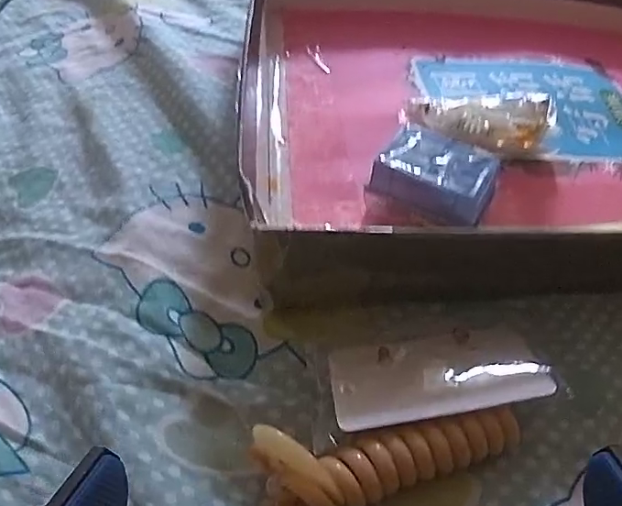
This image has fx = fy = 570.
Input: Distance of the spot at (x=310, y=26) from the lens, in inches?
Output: 12.2
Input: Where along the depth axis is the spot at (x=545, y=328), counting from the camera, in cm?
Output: 18.3
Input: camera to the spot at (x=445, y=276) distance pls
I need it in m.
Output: 0.177
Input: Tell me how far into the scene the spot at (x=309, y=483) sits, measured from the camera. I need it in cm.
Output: 13.7
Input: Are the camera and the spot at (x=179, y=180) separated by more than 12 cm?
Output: yep
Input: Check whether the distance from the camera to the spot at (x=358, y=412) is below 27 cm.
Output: yep
